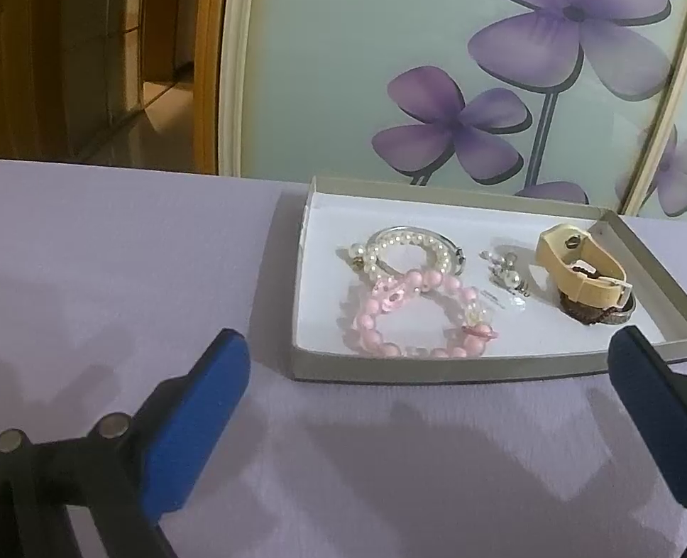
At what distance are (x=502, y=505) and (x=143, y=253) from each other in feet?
0.909

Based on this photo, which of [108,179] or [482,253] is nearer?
[482,253]

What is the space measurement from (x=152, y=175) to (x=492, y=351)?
332 millimetres

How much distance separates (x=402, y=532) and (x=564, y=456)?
9.7cm

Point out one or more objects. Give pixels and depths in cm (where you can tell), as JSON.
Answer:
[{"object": "cream strap watch", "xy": [585, 272], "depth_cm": 29.7}, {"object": "shallow grey cardboard tray", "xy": [671, 300], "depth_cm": 28.4}, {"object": "lilac tablecloth", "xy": [78, 261], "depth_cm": 27.9}, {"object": "white pearl bracelet", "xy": [411, 250]}, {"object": "pink bead bracelet", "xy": [415, 318]}]

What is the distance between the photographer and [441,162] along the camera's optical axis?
0.735m

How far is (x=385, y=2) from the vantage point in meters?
0.559

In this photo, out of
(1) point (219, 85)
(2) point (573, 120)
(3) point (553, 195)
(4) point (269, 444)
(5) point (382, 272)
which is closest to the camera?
(4) point (269, 444)

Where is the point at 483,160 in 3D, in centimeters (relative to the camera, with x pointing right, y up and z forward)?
(24.9, 21.1, 73.1)

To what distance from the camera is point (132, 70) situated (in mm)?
2228

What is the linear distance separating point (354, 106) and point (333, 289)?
0.477 m

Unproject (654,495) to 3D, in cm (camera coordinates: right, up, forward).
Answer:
(15.7, -12.8, 17.1)

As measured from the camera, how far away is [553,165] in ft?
2.411

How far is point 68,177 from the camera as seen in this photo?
36.1 centimetres

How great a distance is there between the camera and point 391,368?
222mm

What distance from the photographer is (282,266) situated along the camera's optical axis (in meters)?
0.304

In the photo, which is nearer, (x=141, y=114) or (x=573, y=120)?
(x=573, y=120)

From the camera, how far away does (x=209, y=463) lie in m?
0.187
